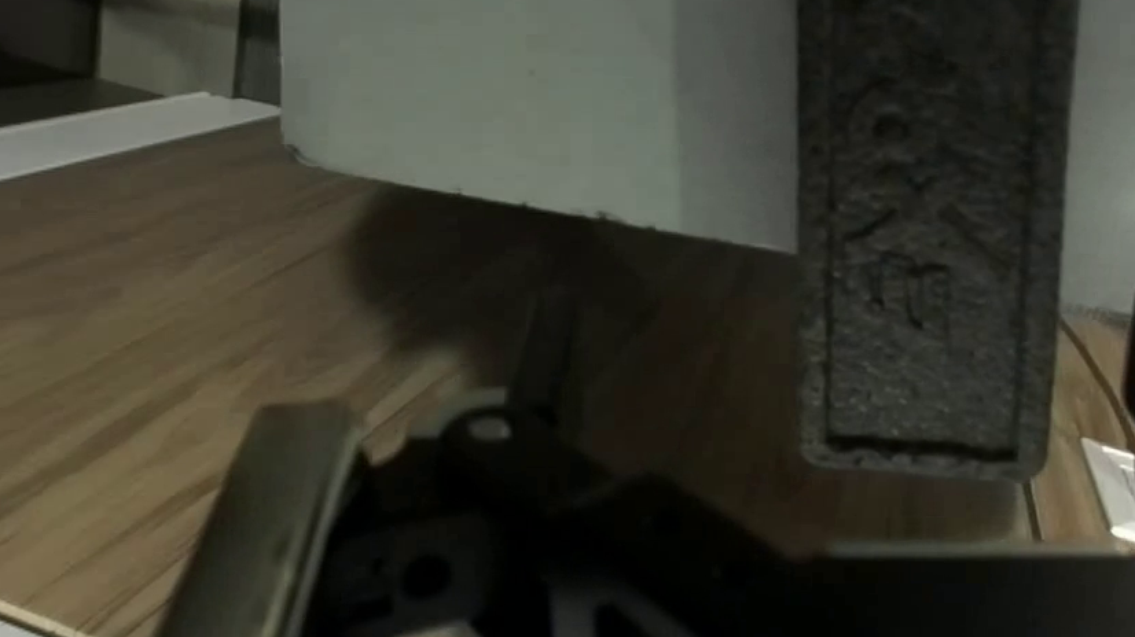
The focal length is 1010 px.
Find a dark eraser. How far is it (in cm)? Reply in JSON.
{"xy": [941, 153], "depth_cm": 18.1}
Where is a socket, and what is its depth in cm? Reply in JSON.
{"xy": [1124, 496], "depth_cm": 75.4}
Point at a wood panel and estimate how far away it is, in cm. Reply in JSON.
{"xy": [77, 304], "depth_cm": 72.2}
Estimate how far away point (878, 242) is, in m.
0.187
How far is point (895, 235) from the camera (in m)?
0.186
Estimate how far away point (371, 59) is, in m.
0.247
